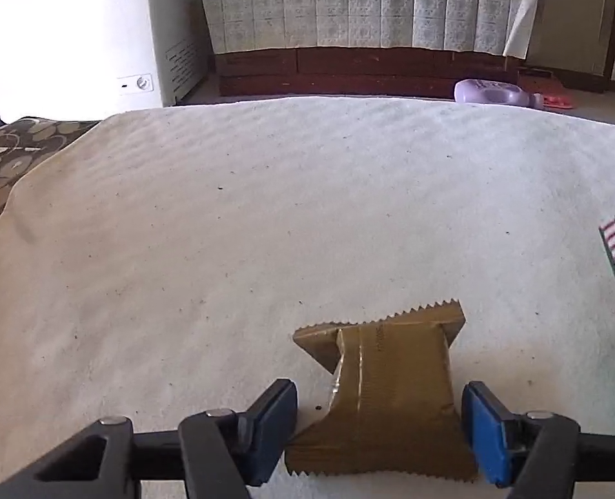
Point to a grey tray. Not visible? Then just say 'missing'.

missing

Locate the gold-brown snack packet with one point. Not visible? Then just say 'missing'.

x=382, y=398

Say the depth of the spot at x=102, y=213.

28.8 centimeters

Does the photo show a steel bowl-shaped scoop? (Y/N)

N

